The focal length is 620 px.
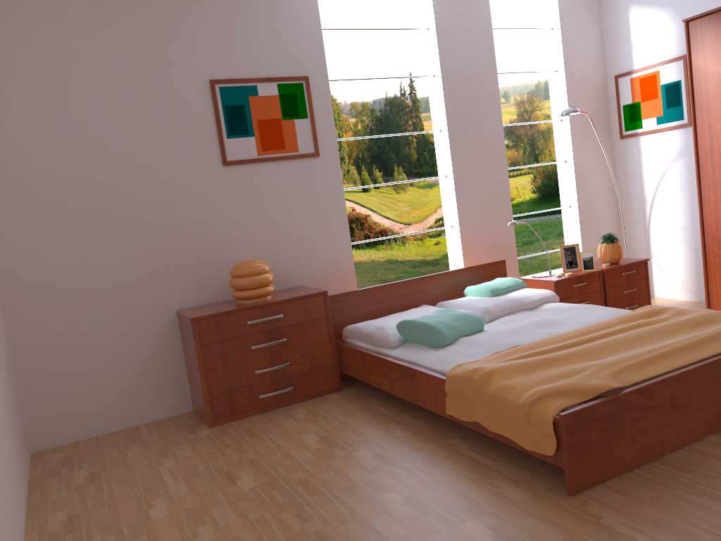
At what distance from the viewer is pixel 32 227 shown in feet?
11.0

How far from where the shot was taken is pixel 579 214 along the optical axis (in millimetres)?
5136

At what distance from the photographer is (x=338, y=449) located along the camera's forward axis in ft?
9.44

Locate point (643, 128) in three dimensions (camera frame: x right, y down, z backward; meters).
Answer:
(2.26, -1.13, -4.97)

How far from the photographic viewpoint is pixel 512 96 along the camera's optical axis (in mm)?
6857

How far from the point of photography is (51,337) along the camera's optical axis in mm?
3432

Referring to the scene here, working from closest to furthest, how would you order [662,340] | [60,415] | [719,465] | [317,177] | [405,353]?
1. [719,465]
2. [662,340]
3. [405,353]
4. [60,415]
5. [317,177]

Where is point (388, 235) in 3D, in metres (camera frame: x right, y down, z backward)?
(0.30, -0.37, -6.68)

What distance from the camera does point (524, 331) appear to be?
331cm

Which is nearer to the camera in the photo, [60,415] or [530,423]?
[530,423]

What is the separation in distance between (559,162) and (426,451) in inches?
127

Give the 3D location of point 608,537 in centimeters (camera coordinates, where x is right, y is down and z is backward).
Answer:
(76, 81, -191)

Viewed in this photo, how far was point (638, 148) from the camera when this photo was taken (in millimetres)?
5057

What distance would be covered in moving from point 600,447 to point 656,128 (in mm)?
3483

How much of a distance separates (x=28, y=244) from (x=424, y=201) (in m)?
4.27

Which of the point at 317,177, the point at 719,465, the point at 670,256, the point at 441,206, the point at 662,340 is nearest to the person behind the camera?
the point at 719,465

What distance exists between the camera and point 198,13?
3.72 metres

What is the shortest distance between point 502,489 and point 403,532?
1.43 ft

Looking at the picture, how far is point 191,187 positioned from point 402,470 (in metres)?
2.12

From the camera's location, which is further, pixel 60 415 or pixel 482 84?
pixel 482 84

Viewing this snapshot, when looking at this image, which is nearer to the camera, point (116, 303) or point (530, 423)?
point (530, 423)

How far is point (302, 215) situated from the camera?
4.06m

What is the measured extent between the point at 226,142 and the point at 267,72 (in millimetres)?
531
